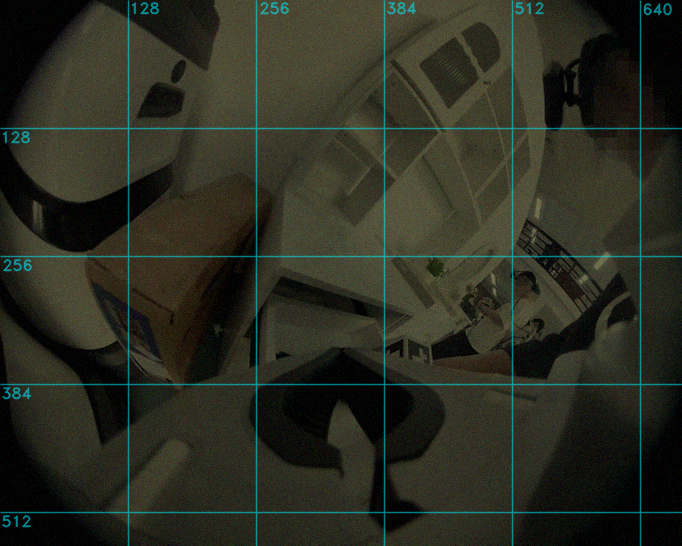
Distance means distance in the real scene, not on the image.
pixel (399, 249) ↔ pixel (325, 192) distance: 26.1 in
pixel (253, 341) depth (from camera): 10.4 in
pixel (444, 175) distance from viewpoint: 27.6 in
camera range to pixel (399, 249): 44.1 in
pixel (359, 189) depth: 27.3 in
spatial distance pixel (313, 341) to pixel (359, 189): 25.8 in
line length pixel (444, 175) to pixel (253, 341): 41.7 in
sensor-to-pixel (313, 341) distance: 15.4 in
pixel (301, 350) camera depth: 13.8 in
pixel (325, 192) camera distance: 28.9 in
